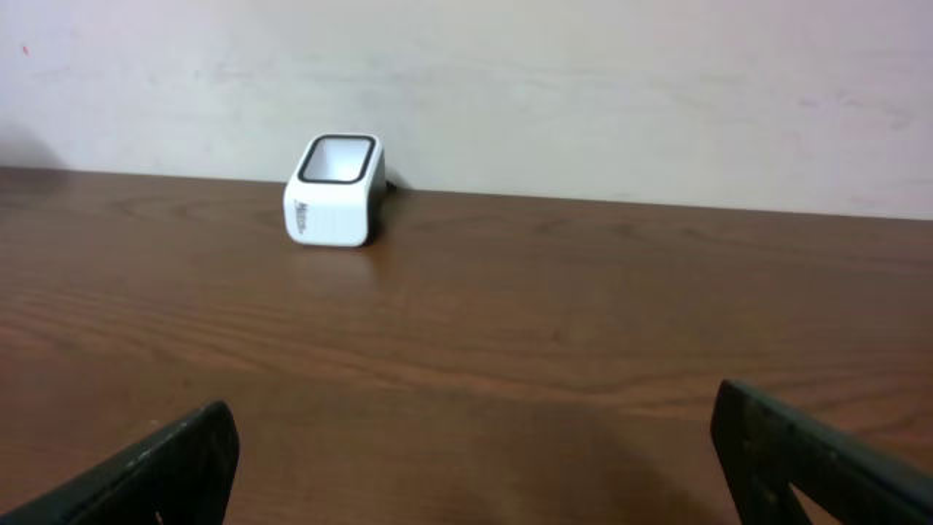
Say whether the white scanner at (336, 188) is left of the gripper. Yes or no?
yes

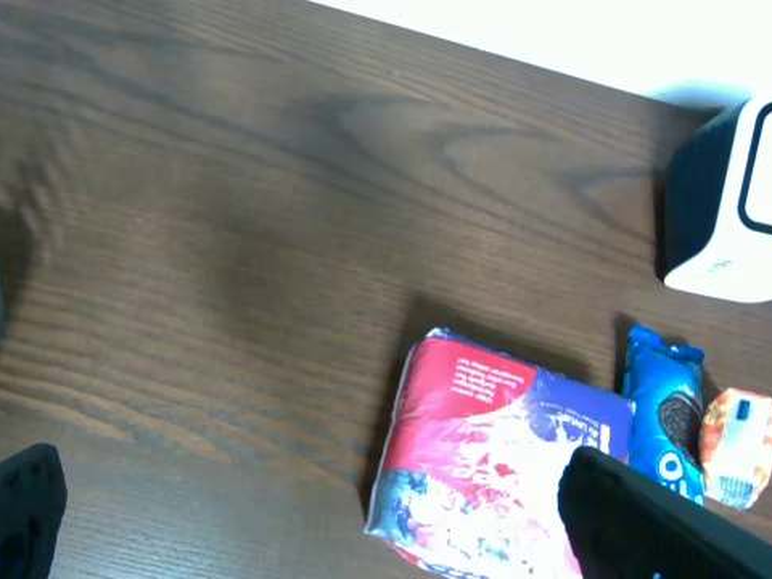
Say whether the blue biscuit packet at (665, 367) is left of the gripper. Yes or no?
no

